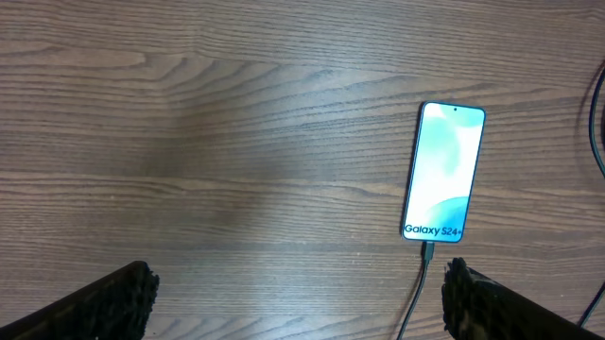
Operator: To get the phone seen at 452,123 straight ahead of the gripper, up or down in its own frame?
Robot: Down.
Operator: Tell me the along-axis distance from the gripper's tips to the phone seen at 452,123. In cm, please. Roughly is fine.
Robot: 25 centimeters.
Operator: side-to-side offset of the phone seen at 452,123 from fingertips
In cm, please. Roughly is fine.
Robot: Right: 16 centimeters.
